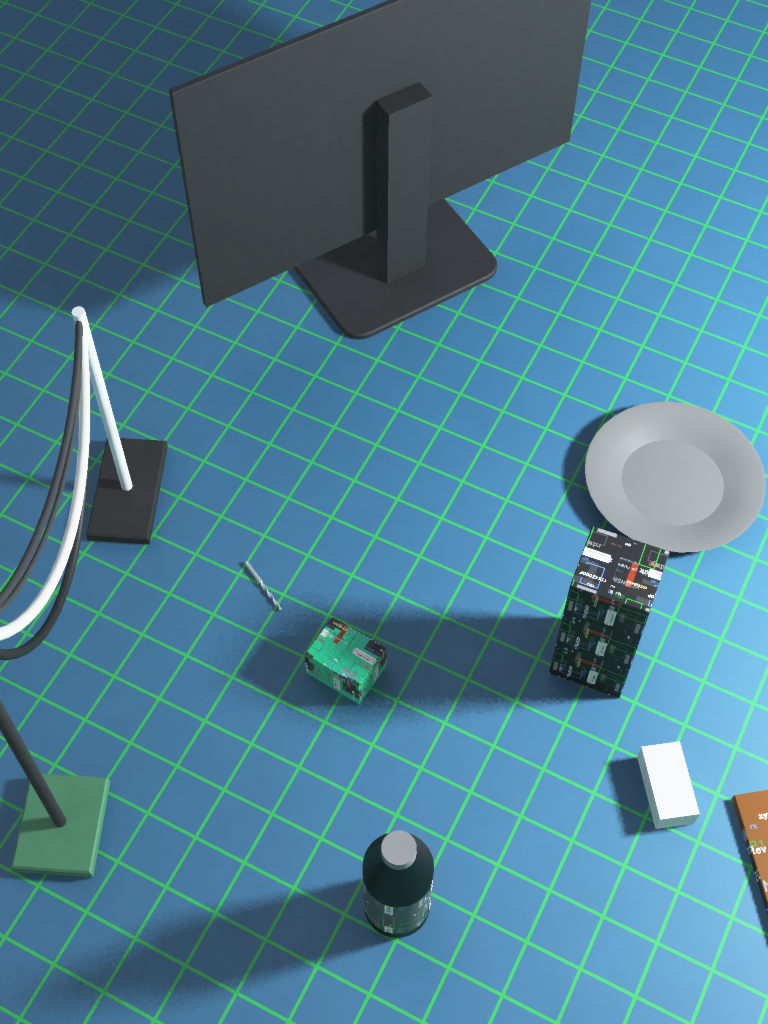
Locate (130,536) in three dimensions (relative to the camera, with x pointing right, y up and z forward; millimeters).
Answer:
(-275, -27, 1535)

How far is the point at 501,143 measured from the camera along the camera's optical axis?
5.540 ft

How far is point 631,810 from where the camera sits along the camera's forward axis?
139.0 cm

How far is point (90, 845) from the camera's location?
4.443 feet

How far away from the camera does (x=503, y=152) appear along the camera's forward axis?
1.704 m

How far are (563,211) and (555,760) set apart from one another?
0.745m

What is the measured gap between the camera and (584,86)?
75.92 inches

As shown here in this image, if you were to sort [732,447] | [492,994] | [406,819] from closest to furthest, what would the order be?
1. [492,994]
2. [406,819]
3. [732,447]

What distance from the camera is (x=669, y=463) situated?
5.250 feet

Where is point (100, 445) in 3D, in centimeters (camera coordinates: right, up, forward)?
(-32.3, 7.6, 161.5)

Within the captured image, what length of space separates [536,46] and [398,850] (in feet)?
2.994

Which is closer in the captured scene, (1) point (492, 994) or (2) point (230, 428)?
(1) point (492, 994)

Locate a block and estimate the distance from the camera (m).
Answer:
(668, 785), 1.375 m

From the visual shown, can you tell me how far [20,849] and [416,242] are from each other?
2.716 feet

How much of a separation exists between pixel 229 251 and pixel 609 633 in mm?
599

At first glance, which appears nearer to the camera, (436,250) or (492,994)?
(492,994)

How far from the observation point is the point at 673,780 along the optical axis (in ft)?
4.520

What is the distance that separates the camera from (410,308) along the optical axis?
5.609 ft
